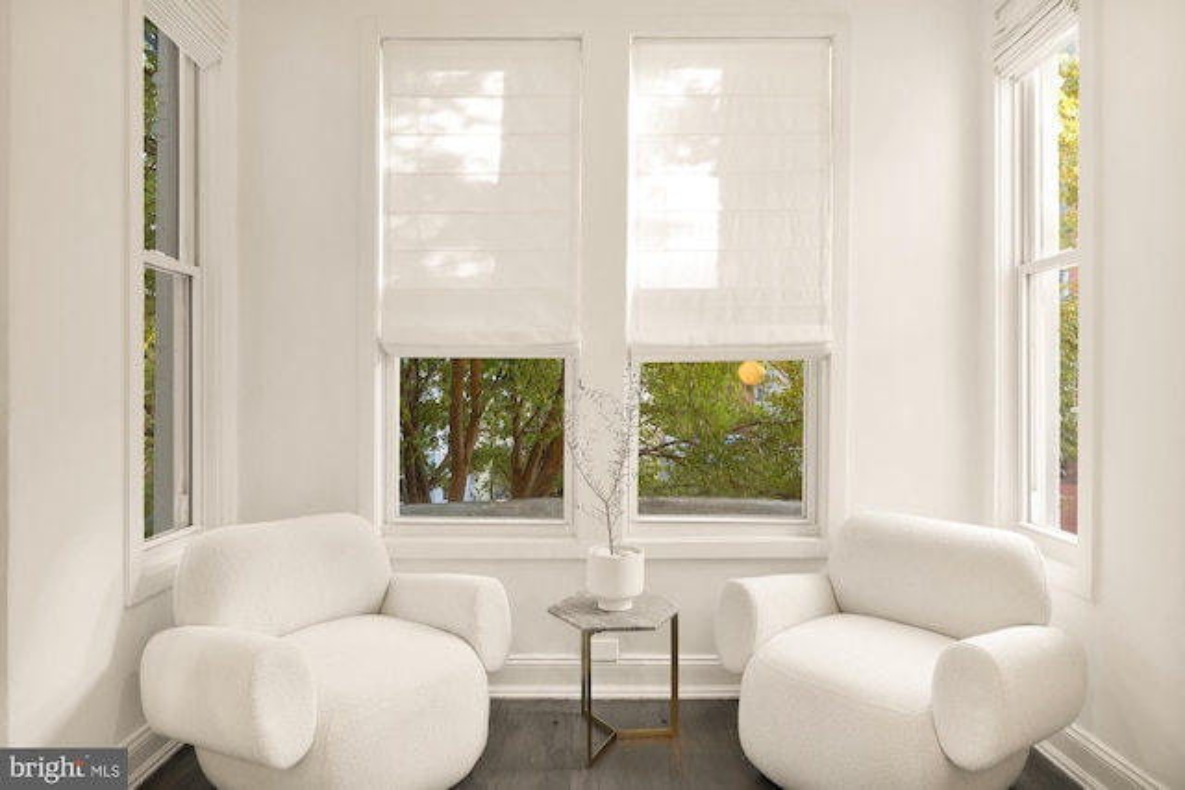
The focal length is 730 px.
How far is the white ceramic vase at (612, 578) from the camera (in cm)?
241.8
